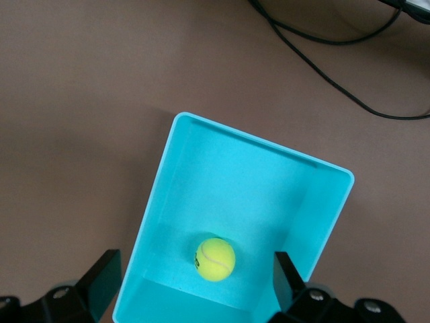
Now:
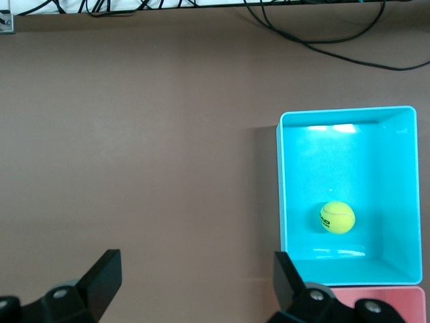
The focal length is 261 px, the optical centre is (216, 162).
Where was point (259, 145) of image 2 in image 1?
[160, 136]
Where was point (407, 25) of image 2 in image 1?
[410, 58]
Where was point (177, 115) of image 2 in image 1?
[65, 50]
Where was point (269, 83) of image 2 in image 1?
[204, 59]
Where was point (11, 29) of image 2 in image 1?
out of view
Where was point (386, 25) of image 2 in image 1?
[386, 45]
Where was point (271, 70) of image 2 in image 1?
[213, 42]
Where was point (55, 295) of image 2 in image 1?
on the gripper
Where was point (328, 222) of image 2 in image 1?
[198, 264]
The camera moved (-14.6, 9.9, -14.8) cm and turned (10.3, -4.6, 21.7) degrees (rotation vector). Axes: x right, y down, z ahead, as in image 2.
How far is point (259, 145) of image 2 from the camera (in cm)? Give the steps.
Same point in image 1: (160, 136)
Lens distortion: small
With the camera's turn undone = (160, 136) rotated by (-10.3, 4.6, -21.7) degrees = (184, 200)
Shift in x = 184 - 259 = -75 px
Pixels from centre = 184 - 216 = -32 px
Depth = (focal length * move right - pixels from centre * move ahead) / shift = (261 * (-14.6) - (-32) * (-14.8)) / (-75) = (-3810.6 - 473.6) / (-75) = -4284.2 / (-75) = 57.1 cm
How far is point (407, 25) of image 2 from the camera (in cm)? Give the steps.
Same point in image 1: (410, 58)
Lens distortion: small
With the camera's turn undone = (410, 58) rotated by (-10.3, 4.6, -21.7) degrees = (383, 39)
Shift in x = 383 - 407 = -24 px
Pixels from centre = 383 - 216 = 167 px
Depth = (focal length * move right - pixels from centre * move ahead) / shift = (261 * (-14.6) - 167 * (-14.8)) / (-24) = (-3810.6 - (-2471.6)) / (-24) = -1339 / (-24) = 55.8 cm
